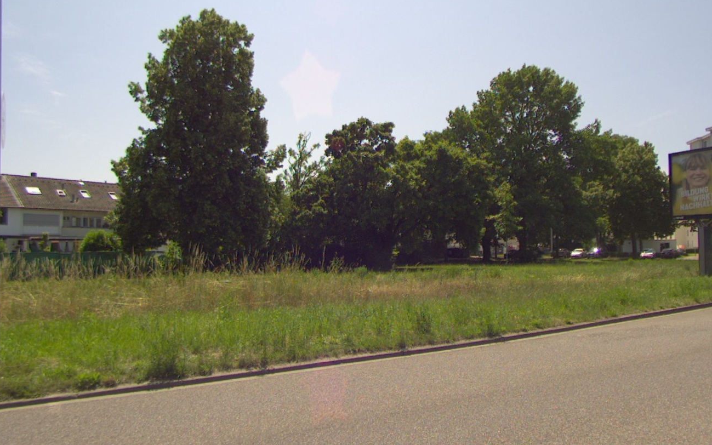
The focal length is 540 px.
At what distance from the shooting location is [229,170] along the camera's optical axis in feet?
96.7

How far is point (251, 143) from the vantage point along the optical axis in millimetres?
31427

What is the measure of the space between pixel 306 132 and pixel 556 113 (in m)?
27.1

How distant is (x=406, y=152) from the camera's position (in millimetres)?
42990

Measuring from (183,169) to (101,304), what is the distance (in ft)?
64.0

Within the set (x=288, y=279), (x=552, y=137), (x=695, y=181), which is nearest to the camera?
(x=288, y=279)

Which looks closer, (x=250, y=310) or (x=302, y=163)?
(x=250, y=310)

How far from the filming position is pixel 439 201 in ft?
126

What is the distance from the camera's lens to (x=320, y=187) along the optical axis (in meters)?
43.0

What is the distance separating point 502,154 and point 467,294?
4644 centimetres

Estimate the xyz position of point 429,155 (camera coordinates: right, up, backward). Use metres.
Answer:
(5.28, 4.61, -39.00)

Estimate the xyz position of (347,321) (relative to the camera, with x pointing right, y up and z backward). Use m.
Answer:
(-0.15, -1.49, -8.47)

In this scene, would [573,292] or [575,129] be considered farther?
[575,129]

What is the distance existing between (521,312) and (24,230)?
5928 centimetres

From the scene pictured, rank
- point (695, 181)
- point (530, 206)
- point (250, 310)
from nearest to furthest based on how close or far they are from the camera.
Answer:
point (250, 310) → point (695, 181) → point (530, 206)

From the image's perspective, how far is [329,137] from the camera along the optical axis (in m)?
40.4

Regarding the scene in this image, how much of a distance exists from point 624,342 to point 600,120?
56.0 m

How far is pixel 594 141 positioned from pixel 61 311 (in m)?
59.7

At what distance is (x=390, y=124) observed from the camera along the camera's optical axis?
4176 cm

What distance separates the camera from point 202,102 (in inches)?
1121

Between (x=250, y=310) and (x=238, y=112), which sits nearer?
(x=250, y=310)

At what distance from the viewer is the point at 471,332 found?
8.39 m

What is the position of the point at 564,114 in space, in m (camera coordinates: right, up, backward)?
(21.29, 10.64, -56.11)
